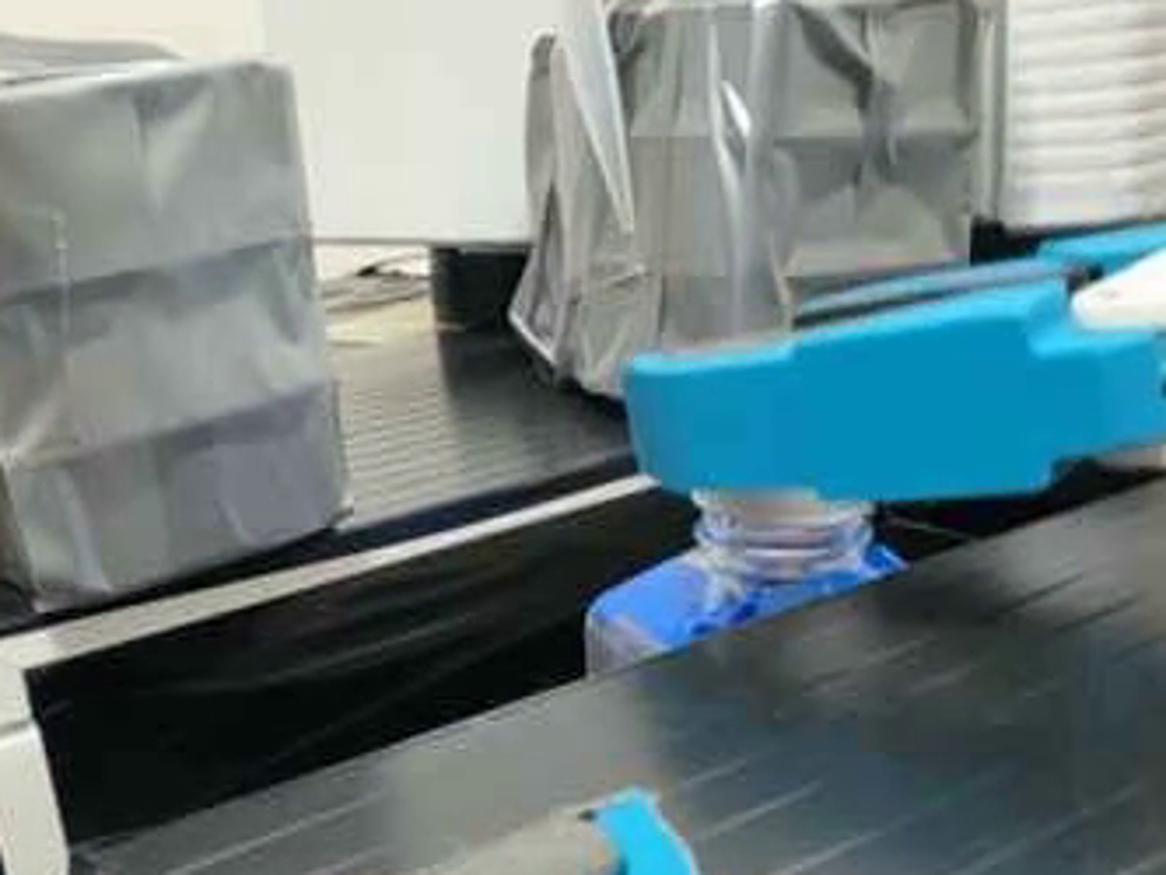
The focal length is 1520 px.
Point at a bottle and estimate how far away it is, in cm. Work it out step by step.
Position in the image: (782, 551)
Edge pixels: (593, 603), (871, 509)
Span in pixels = √((871 - 593)² + (603 - 509)²) = 293 px
Real span ≈ 6.7 cm
Distance = focal length · real span / span in pixels = 1520 · 6.7 / 293 = 34.8 cm
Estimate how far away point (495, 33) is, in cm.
53.9
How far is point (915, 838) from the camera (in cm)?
21.4
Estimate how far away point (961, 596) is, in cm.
29.9
